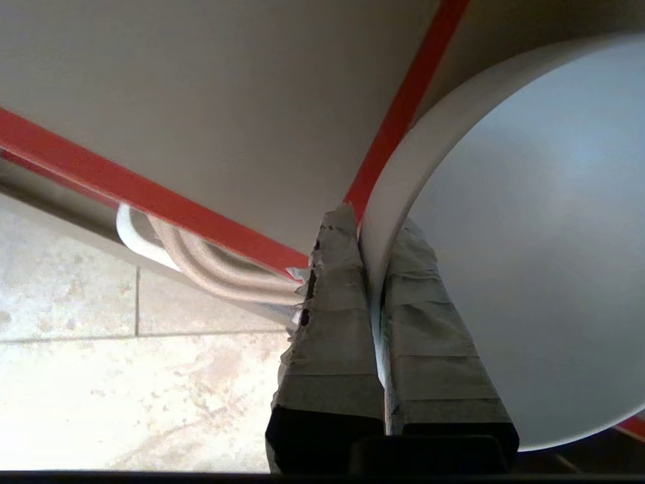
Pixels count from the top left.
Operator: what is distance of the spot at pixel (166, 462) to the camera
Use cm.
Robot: 67.5
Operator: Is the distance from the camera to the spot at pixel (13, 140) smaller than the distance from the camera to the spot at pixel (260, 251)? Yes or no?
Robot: yes
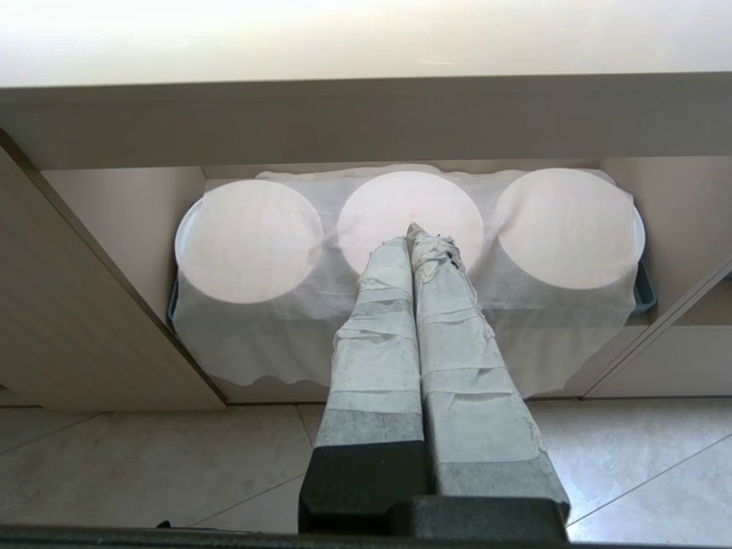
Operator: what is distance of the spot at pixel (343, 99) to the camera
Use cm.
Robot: 39.2
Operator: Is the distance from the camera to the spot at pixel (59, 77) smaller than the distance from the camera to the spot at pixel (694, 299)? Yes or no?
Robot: yes
